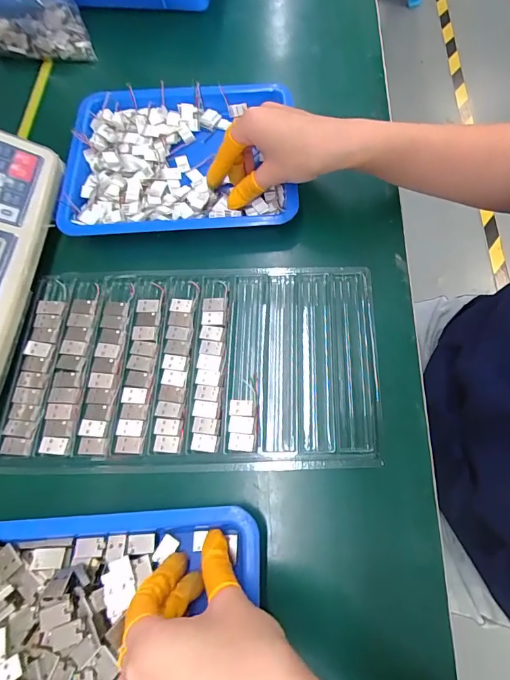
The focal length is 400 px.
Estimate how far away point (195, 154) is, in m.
0.380
